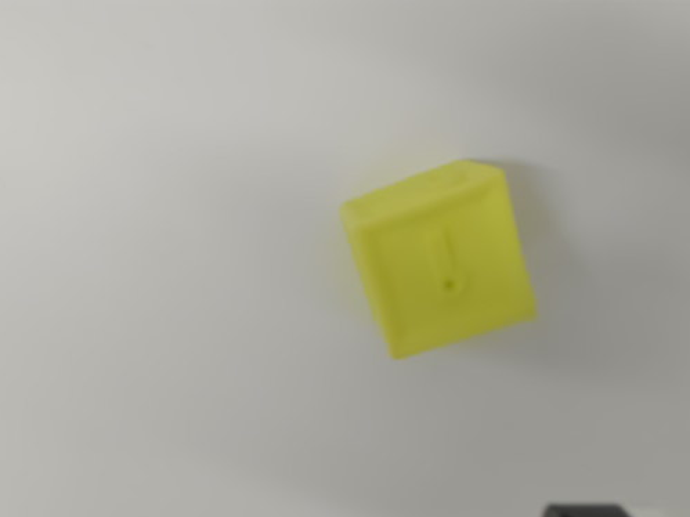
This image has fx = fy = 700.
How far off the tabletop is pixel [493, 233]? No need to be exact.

49 mm.

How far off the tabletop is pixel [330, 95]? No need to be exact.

0 mm.

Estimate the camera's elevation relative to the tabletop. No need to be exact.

298 mm.

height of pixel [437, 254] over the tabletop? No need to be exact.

48 mm.

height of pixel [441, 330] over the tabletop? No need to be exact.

51 mm.

